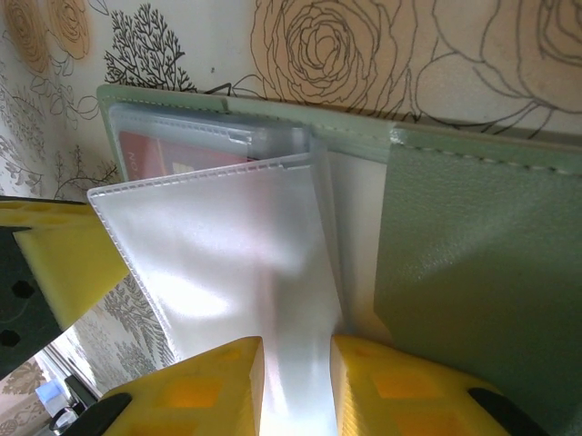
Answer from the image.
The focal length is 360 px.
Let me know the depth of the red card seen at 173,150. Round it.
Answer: 4 inches
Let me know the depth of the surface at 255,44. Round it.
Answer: 3 inches
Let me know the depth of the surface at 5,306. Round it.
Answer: 4 inches
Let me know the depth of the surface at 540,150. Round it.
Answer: 2 inches
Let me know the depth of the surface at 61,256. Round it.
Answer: 4 inches
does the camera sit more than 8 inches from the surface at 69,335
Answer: yes
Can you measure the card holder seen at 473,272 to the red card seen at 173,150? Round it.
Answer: 3 inches
